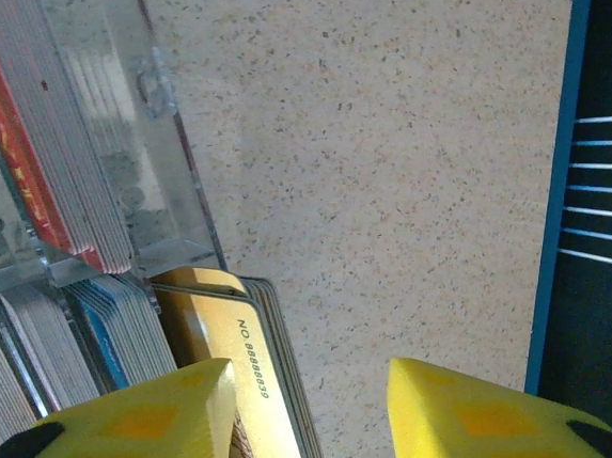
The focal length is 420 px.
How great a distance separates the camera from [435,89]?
0.879 feet

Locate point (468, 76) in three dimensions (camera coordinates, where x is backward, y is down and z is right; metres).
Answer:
(-0.279, -0.103, 0.109)

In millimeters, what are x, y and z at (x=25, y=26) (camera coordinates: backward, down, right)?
(-91, -45, -62)

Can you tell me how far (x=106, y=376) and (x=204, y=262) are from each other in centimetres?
5.4

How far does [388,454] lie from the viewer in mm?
302

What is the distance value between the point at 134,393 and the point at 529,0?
0.347 metres

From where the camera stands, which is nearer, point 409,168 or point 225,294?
point 225,294

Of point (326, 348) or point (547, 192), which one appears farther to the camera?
point (547, 192)

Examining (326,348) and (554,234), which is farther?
(554,234)

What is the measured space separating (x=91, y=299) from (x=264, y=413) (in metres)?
0.060

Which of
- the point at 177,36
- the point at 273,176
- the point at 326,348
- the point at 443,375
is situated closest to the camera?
the point at 443,375

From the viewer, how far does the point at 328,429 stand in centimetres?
27.5

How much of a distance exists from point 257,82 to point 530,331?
303mm

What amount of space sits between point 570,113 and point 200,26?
0.306 metres

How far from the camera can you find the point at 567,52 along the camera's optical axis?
32.7cm

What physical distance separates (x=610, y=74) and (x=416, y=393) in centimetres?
37.3

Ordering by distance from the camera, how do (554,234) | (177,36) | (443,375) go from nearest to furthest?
(443,375), (177,36), (554,234)

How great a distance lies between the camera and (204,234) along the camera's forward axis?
119mm

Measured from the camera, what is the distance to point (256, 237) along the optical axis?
0.230 m

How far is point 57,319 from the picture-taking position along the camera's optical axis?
0.124 metres

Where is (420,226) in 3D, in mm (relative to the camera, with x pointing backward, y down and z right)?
(-281, -2, 77)

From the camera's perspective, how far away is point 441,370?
0.270 ft

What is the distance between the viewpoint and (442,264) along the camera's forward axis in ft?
0.971
